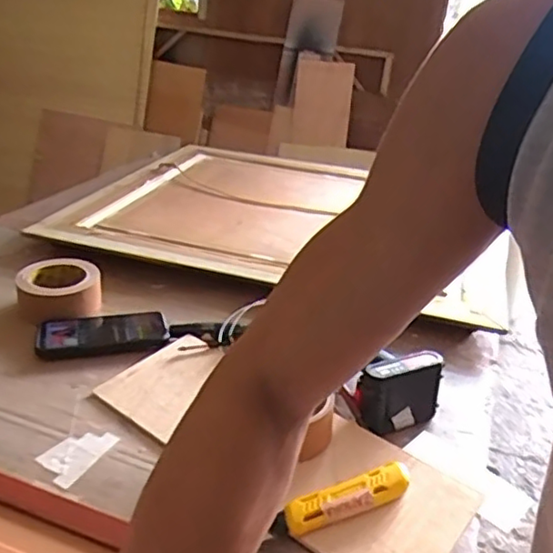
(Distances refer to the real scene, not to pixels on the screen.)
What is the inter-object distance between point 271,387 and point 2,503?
35.6 centimetres

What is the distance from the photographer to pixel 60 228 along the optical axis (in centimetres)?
108.3

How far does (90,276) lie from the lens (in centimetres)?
89.8

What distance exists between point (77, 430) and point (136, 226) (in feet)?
1.723

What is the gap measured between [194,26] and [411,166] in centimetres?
228.5

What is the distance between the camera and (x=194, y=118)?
240.0 cm

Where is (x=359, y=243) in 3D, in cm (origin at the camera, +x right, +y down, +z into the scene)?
(4.3, -1.7, 32.4)

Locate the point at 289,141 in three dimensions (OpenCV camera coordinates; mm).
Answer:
(47, -486, 2227)

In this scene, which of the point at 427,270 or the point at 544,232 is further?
the point at 427,270

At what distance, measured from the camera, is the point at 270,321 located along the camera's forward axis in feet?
1.199

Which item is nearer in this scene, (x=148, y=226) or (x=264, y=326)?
(x=264, y=326)

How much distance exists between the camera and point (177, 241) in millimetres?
1053

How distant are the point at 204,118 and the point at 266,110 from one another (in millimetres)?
242

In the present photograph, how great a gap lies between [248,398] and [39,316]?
580 millimetres

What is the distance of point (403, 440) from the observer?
2.352 feet

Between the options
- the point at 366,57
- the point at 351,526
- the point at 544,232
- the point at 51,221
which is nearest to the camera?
the point at 544,232

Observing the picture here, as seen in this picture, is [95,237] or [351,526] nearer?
[351,526]

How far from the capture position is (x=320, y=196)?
1.320 metres

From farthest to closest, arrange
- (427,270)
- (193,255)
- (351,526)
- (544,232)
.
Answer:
(193,255)
(351,526)
(427,270)
(544,232)

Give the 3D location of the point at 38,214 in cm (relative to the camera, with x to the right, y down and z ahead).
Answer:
(-45.5, -11.9, 119.5)

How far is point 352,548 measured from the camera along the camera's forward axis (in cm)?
55.4

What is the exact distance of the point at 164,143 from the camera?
92.22 inches

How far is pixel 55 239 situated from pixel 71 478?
54.5 centimetres
